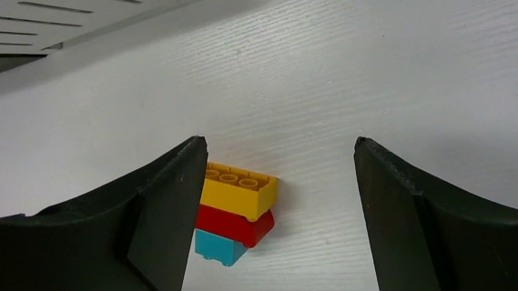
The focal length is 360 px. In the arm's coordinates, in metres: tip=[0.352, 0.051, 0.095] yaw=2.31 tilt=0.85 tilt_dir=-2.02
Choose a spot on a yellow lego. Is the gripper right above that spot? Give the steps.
Yellow lego: pixel (237, 191)
Going straight down, the gripper lands at: (337, 115)
Gap right in the picture ~ -0.059 m
Gap up in the picture ~ -0.049 m
Picture right, in the arm's axes = (cos(yaw), sin(yaw)) = (cos(2.31), sin(2.31)) = (-0.674, 0.739)
Picture up, in the arm's axes = (-sin(yaw), cos(yaw)) = (-0.739, -0.674)
Move = gap right * picture right + gap up * picture up = -0.059 * (-0.674, 0.739) + (-0.049) * (-0.739, -0.674) = (0.076, -0.011) m
New position = tip + move = (0.352, 0.051) + (0.076, -0.011) = (0.428, 0.040) m
Length of the move = sqrt(0.076**2 + (-0.011)**2) = 0.077 m
Lined up (within 0.02 m)? 0.077 >= 0.02, so no
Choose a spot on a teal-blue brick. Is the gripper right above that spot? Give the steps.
Teal-blue brick: pixel (214, 246)
Going straight down, the gripper lands at: (337, 115)
Gap right in the picture ~ -0.078 m
Gap up in the picture ~ -0.093 m
Picture right, in the arm's axes = (cos(yaw), sin(yaw)) = (cos(2.31), sin(2.31)) = (-0.674, 0.739)
Picture up, in the arm's axes = (-sin(yaw), cos(yaw)) = (-0.739, -0.674)
Move = gap right * picture right + gap up * picture up = -0.078 * (-0.674, 0.739) + (-0.093) * (-0.739, -0.674) = (0.121, 0.005) m
New position = tip + move = (0.352, 0.051) + (0.121, 0.005) = (0.473, 0.056) m
Length of the move = sqrt(0.121**2 + 0.005**2) = 0.121 m
Lined up (within 0.02 m)? 0.121 >= 0.02, so no
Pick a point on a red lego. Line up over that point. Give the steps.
Red lego: pixel (220, 223)
Going straight down, the gripper lands at: (337, 115)
Gap right in the picture ~ -0.072 m
Gap up in the picture ~ -0.074 m
Picture right, in the arm's axes = (cos(yaw), sin(yaw)) = (cos(2.31), sin(2.31)) = (-0.674, 0.739)
Picture up, in the arm's axes = (-sin(yaw), cos(yaw)) = (-0.739, -0.674)
Move = gap right * picture right + gap up * picture up = -0.072 * (-0.674, 0.739) + (-0.074) * (-0.739, -0.674) = (0.103, -0.003) m
New position = tip + move = (0.352, 0.051) + (0.103, -0.003) = (0.455, 0.048) m
Length of the move = sqrt(0.103**2 + (-0.003)**2) = 0.103 m
Lined up already (within 0.02 m)? 0.103 >= 0.02, so no
